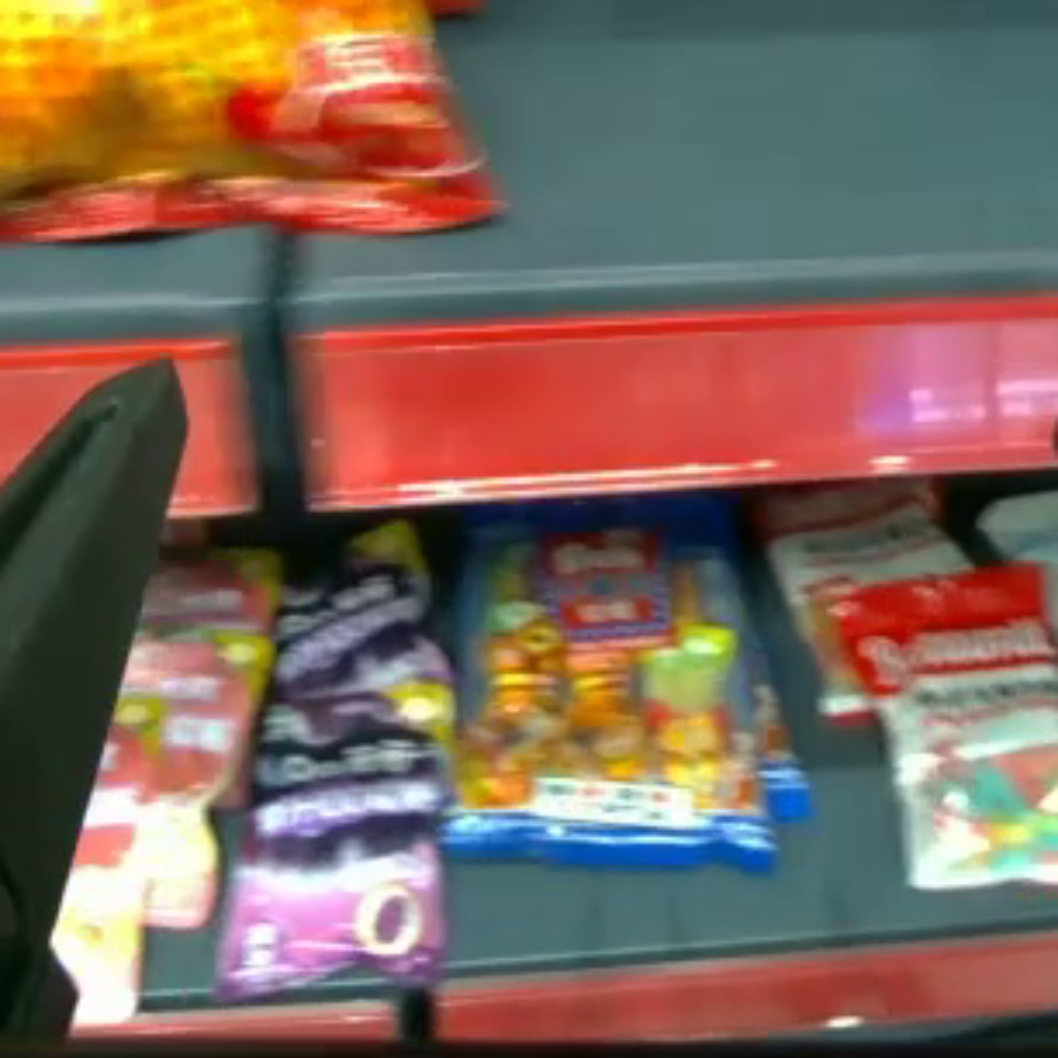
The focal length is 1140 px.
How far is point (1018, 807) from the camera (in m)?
0.566
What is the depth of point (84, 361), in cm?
24.1
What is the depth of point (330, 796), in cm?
57.8
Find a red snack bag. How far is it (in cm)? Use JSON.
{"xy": [942, 637], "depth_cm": 61.8}
